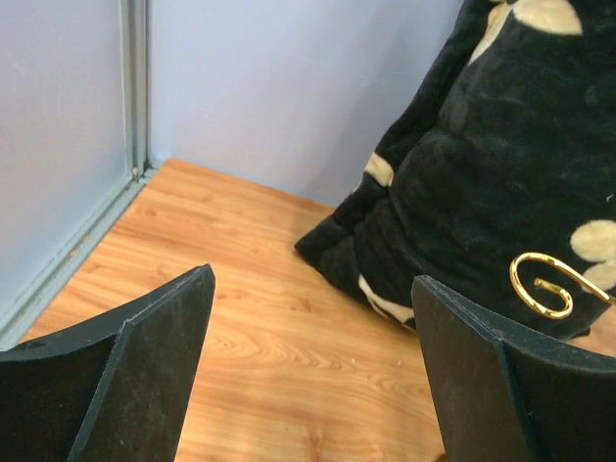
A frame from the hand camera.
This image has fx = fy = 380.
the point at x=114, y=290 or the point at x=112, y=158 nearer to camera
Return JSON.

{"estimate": "point at x=114, y=290"}

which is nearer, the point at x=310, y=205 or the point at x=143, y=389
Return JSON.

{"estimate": "point at x=143, y=389"}

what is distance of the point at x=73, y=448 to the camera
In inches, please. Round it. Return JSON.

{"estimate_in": 3}

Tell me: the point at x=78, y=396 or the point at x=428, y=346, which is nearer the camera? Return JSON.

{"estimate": "point at x=78, y=396"}

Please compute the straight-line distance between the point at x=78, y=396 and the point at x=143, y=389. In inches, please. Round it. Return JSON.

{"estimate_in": 1}

